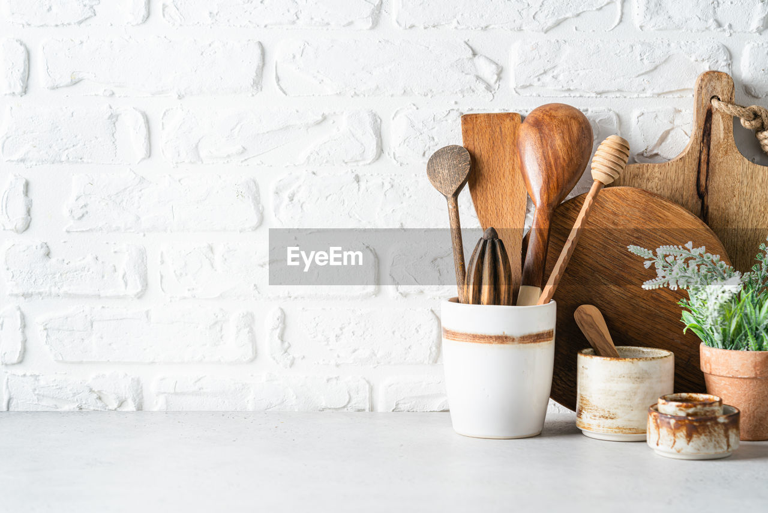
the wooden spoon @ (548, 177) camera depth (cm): 104
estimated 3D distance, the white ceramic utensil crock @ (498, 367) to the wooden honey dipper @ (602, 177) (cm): 22
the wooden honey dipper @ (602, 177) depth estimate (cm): 100
